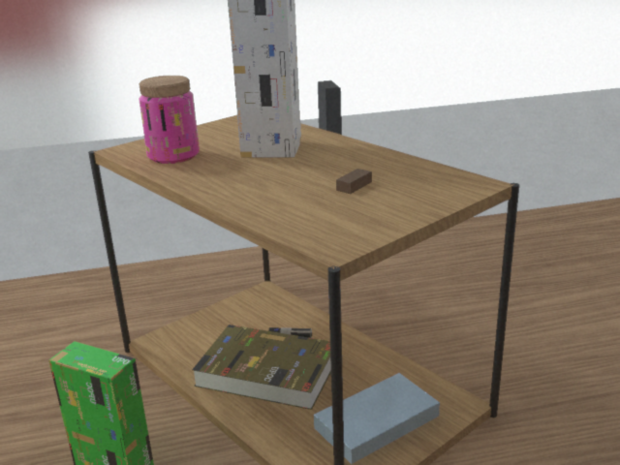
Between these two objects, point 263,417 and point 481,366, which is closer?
point 263,417

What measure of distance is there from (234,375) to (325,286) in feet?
1.107

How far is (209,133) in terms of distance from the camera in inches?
38.92

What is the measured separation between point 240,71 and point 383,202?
0.253 metres

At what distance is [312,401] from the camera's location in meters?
0.910

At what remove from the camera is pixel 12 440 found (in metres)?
0.896

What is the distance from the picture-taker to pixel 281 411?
2.968 feet

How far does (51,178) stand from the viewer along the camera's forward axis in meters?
4.253

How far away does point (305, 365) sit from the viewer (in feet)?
3.101

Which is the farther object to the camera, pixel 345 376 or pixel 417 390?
pixel 345 376

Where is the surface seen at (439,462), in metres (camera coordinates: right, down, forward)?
(0.156, 0.277, 0.832)

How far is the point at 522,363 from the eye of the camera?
3.288 feet

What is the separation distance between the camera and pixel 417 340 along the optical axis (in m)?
1.065

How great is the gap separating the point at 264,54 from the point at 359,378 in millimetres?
454

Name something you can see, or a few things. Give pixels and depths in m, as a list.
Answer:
- block (354, 181): 0.758 m
- jar (169, 118): 0.844 m

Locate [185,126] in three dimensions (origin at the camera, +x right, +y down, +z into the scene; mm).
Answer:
(-155, -132, 858)

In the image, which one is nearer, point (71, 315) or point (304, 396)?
point (304, 396)

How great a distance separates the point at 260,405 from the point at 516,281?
1.789 feet
